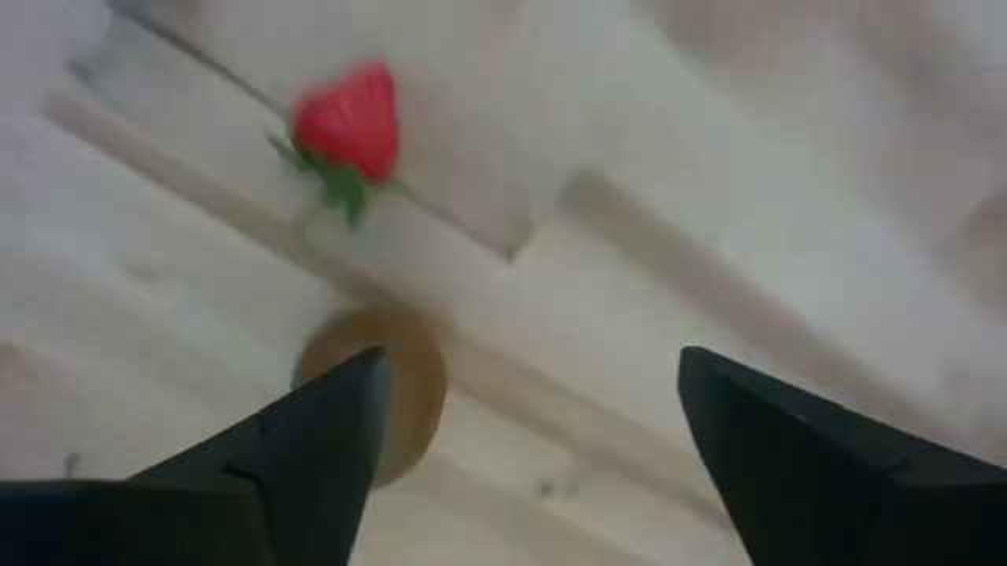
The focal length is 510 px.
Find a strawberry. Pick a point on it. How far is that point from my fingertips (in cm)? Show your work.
Where the fingertips would meet: pixel (551, 371), depth ≈ 10.9 cm
Strawberry: pixel (340, 150), depth ≈ 14.5 cm
Forward = object depth − fingertip depth = 14.5 − 10.9 = 3.6 cm
Right of the fingertips ≈ -5.6 cm
Down from the fingertips ≈ -5.7 cm
Distance = √(forward² + right² + down²) = √(3.6² + (-5.6)² + (-5.7)²) = 8.8 cm
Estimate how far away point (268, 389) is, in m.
0.202
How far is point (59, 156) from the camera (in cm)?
16.8
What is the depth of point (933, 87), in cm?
16.7
